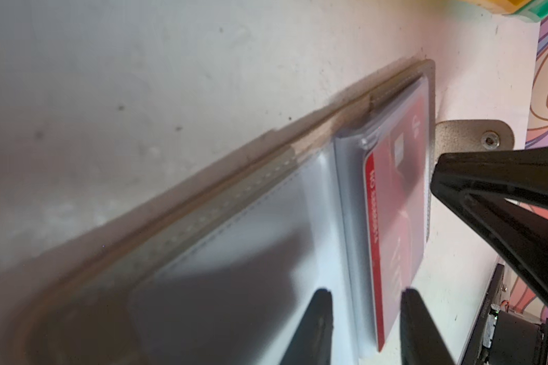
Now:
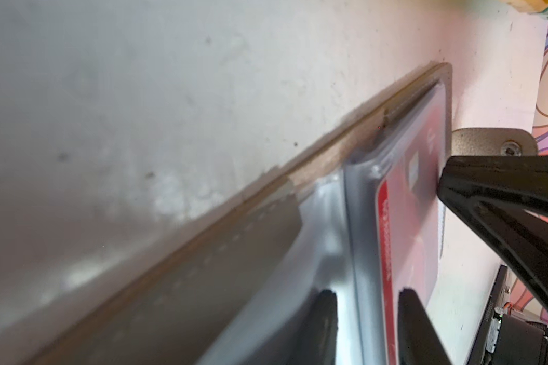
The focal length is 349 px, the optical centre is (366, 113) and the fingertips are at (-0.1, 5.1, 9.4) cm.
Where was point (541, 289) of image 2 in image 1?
[528, 273]
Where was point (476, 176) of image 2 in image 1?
[465, 171]
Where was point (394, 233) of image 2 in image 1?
[381, 202]
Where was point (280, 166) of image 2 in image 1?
[275, 132]
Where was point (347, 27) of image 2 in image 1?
[333, 24]
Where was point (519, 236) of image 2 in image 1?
[508, 226]
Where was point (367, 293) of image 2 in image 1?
[357, 252]
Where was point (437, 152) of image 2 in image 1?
[421, 138]
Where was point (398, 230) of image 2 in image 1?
[385, 200]
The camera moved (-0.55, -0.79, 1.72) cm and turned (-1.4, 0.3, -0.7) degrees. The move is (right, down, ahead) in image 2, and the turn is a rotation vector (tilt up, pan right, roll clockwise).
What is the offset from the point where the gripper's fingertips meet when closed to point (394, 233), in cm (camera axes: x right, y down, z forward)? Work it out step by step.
In image 1: (381, 202)
Lens distortion: small
Without the rotation = (381, 202) rotated by (1.4, -0.3, 0.7) degrees = (378, 193)
Shift in y = 193 − 233 = -40 px
Pixels from centre = 193 − 113 = 80 px
Depth = (focal length × move down − pixels from centre × move ahead) / shift = (349 × (-0.79) − 80 × 1.72) / (-40) = (-275.71 − 137.6) / (-40) = -413.31 / (-40) = 10.3 cm
Right of the camera ≈ 0.8 cm
Down from the camera ≈ 3.3 cm
Offset = (right, down, depth) − fingertips = (0.8, 3.3, 10.3) − (-0.1, 5.1, 9.4) = (0.9, -1.8, 0.9) cm
Between the fingers? no
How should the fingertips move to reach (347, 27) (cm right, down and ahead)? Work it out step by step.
In image 1: (333, 24)
Lens distortion: small
Without the rotation = (333, 24) rotated by (1.4, -0.3, 0.7) degrees = (332, 14)
Shift in x = 332 − 347 = -15 px
Pixels from centre = 332 − 366 = -34 px
Depth = (focal length × move right − pixels from centre × move ahead) / shift = (349 × (-0.55) − (-34) × 1.72) / (-15) = (-191.95 − (-58.48)) / (-15) = -133.47 / (-15) = 8.9 cm
Right of the camera = (x − centre x) × depth / focal length = (347 − 366) × 8.9 / 349 = -0.5 cm
Down from the camera = (y − centre y) × depth / focal length = (27 − 113) × 8.9 / 349 = -2.2 cm
Offset = (right, down, depth) − fingertips = (-0.5, -2.2, 8.9) − (-0.1, 5.1, 9.4) = (-0.4, -7.3, -0.5) cm
Between the fingers? no
